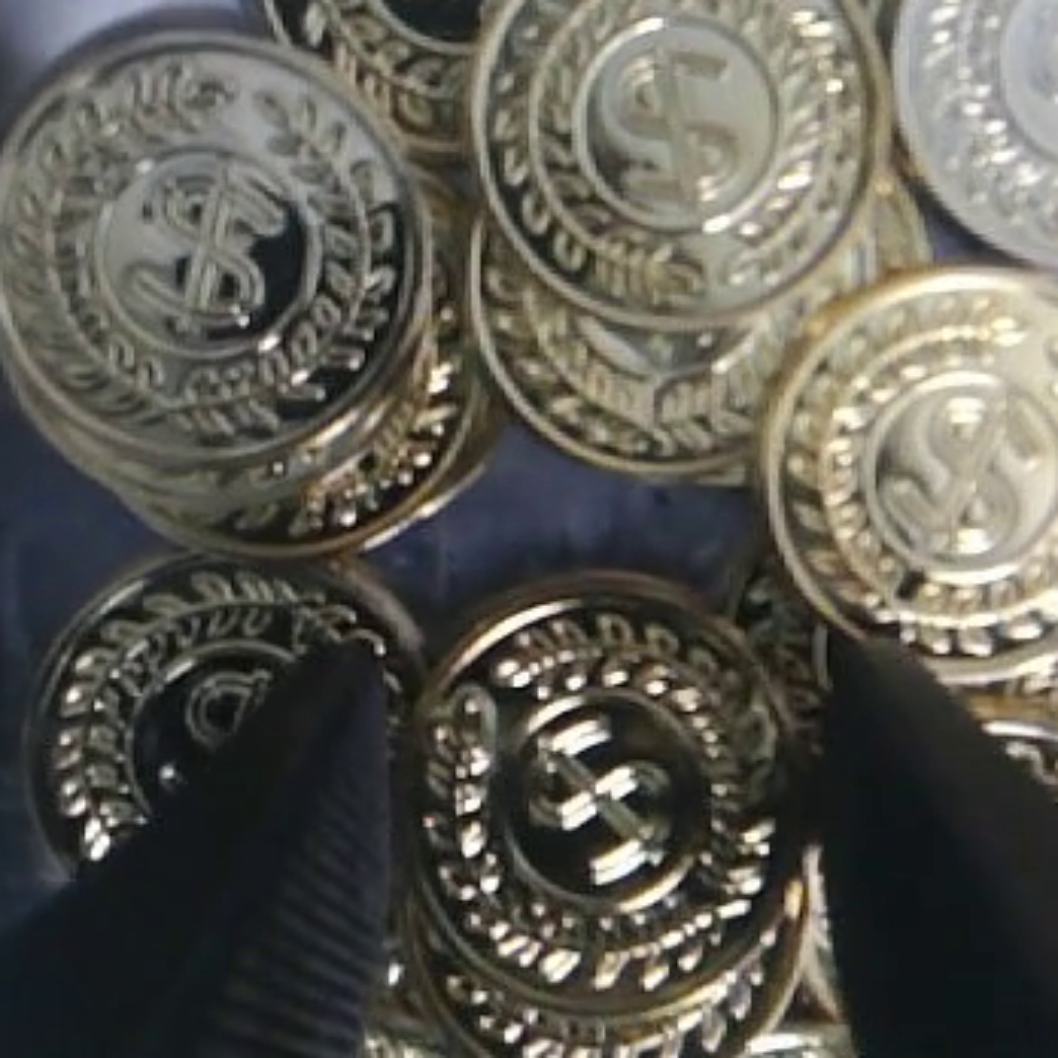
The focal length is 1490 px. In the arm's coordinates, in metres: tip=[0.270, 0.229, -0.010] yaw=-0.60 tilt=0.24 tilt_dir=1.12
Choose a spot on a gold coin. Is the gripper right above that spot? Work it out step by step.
Gold coin: pixel (965, 478)
Spot straight below the gripper: (619, 746)
Gap right in the picture ≈ 0.028 m
Gap up in the picture ≈ 0.021 m
Picture right, in the arm's axes = (cos(yaw), sin(yaw)) = (cos(-0.60), sin(-0.60)) = (0.825, -0.565)
Picture up, in the arm's axes = (-sin(yaw), cos(yaw)) = (0.565, 0.825)
Move = gap right · picture right + gap up · picture up = 0.028 · (0.825, -0.565) + 0.021 · (0.565, 0.825) = (0.035, 0.002) m
Target = tip + move = (0.270, 0.229) + (0.035, 0.002) = (0.305, 0.231) m
Length of the move = √(0.035² + 0.002²) = 0.035 m
Lined up (within 0.02 m)? 0.035 ≥ 0.02, so no
